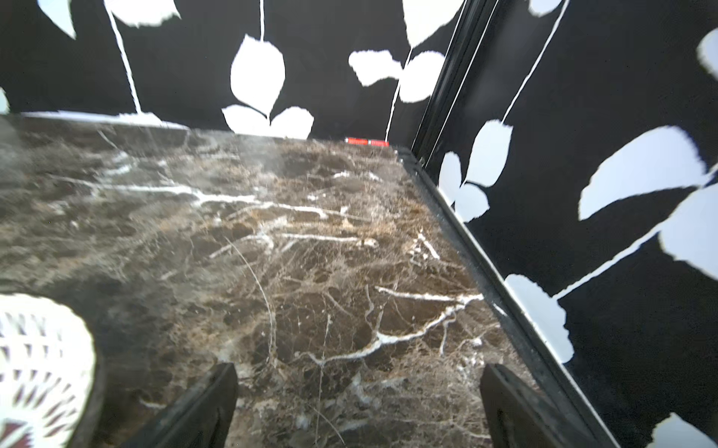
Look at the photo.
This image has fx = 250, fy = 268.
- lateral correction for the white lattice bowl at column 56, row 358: left
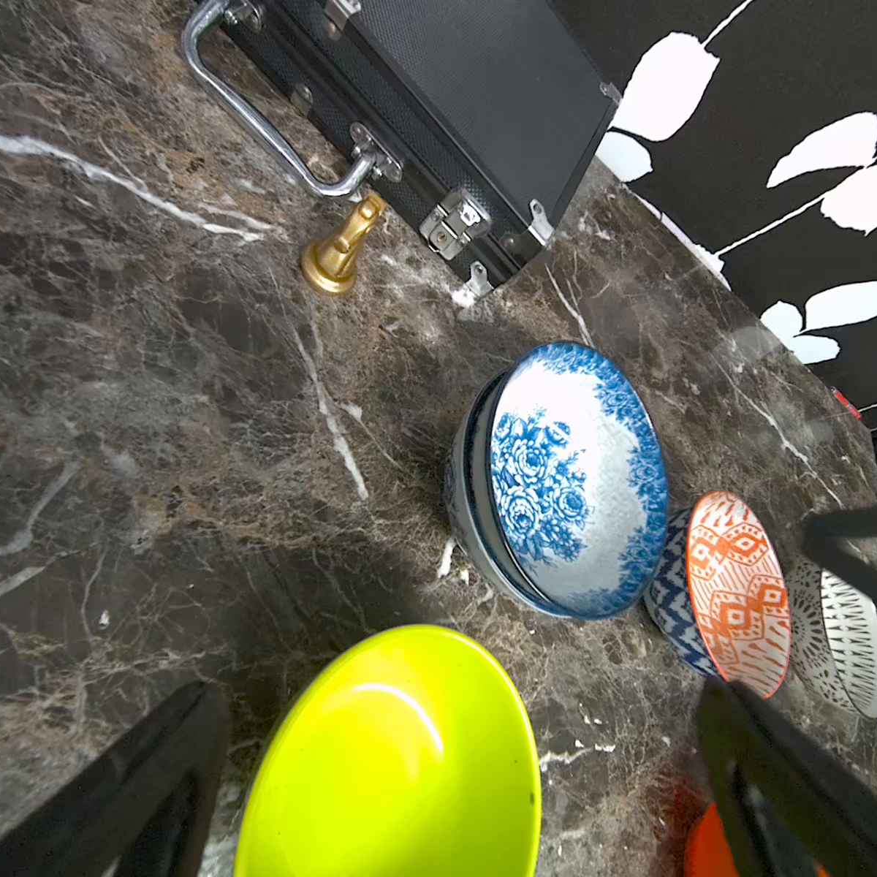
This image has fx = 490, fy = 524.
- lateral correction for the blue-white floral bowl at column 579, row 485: right
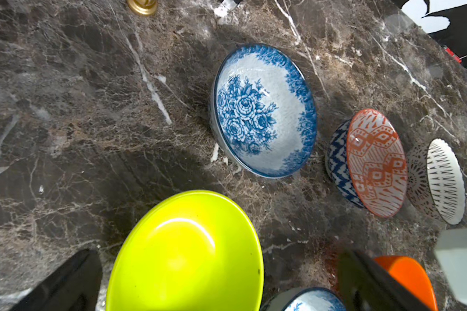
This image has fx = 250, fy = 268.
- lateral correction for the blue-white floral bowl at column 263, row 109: right
